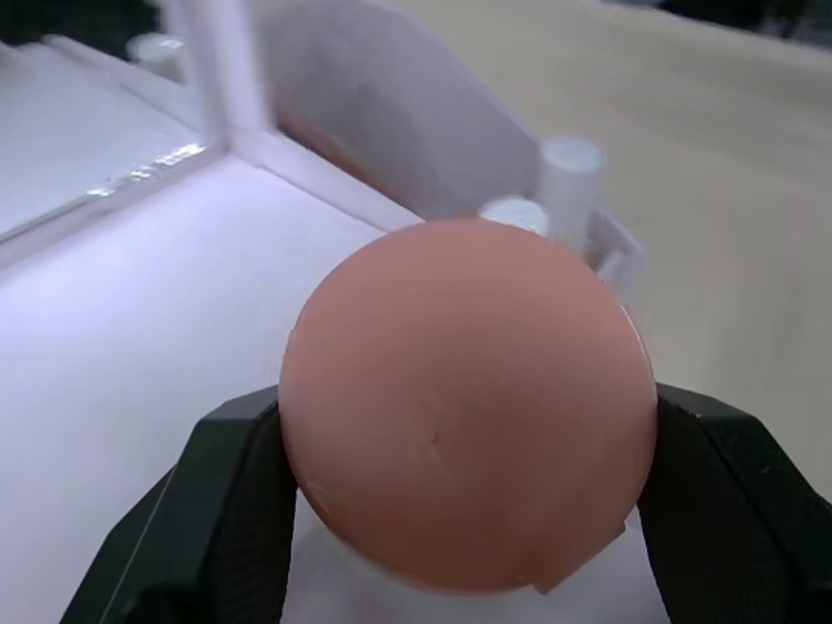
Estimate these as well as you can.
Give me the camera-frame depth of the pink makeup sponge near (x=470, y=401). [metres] Approximately 0.08 m.
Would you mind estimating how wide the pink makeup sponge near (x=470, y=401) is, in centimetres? About 5 cm, judging by the image.
